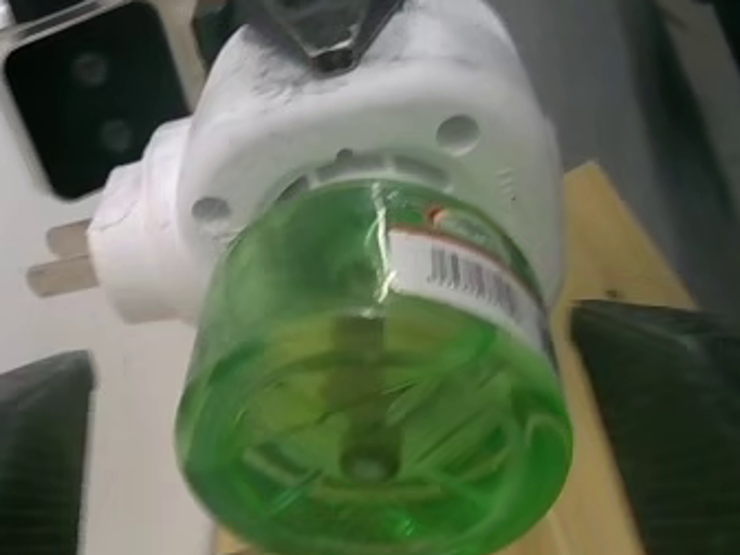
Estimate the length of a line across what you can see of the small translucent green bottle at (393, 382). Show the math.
True size ≈ 4.1 cm
Edge pixels: (199, 336), (570, 424)
Size in pixels = √((570 − 199)² + (424 − 336)²) = 381 px
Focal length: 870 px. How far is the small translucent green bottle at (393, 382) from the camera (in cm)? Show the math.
Distance = focal length × true size ÷ size in pixels = 870 × 4.1 ÷ 381 = 9.4 cm
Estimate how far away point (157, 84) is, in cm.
20.8
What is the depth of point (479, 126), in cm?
10.9
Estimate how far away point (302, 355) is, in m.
0.092
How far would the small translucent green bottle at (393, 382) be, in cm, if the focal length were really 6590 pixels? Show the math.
Distance = focal length × true size ÷ size in pixels = 6590 × 4.1 ÷ 381 = 70.9 cm
